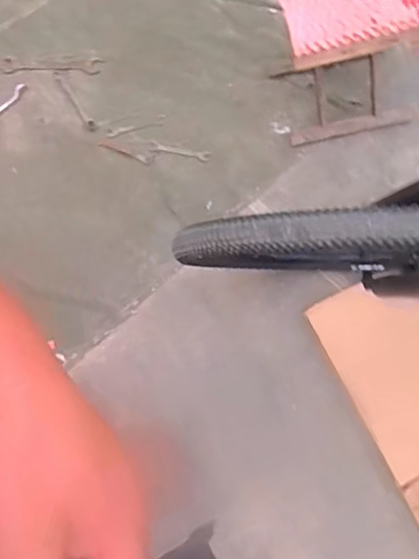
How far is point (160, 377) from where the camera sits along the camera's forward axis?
4.041 ft

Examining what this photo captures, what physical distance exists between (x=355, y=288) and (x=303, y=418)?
28.8 cm

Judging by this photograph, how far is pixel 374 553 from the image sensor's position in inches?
41.83

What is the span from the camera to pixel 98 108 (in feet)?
4.70

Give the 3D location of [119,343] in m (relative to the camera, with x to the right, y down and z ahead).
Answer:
(-0.191, 0.137, 1.239)

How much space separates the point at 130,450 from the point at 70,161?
0.69 m

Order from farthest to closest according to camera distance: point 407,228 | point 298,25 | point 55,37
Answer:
point 55,37 → point 298,25 → point 407,228

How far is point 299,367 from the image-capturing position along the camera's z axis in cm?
118.0

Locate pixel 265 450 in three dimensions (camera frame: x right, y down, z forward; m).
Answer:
(0.117, 0.351, 1.182)

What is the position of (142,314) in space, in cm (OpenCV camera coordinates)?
(-14.6, 7.4, 125.1)

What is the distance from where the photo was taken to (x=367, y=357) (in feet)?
3.84

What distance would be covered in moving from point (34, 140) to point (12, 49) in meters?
0.29

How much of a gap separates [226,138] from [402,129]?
424mm

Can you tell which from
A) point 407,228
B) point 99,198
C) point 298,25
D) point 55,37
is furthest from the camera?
point 55,37

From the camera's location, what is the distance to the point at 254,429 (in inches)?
47.06

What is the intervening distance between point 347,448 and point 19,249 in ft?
2.71

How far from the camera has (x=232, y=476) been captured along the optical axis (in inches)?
46.51

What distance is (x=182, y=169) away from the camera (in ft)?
4.51

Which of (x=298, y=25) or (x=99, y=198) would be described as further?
(x=99, y=198)

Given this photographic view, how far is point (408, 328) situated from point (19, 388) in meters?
1.03

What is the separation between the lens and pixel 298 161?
1.35m

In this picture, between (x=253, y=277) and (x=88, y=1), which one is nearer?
(x=253, y=277)

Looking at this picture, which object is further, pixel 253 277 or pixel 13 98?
pixel 13 98
